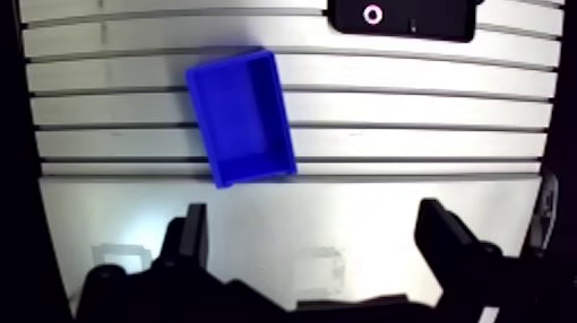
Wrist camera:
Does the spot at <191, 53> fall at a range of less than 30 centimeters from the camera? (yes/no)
no
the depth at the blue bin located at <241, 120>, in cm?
about 57.3 centimeters
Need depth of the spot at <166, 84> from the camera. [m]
about 0.546 meters
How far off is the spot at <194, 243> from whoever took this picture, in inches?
about 5.3 inches
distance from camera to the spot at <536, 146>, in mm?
about 627 millimeters
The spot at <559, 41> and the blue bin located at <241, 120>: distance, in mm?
about 511 millimeters
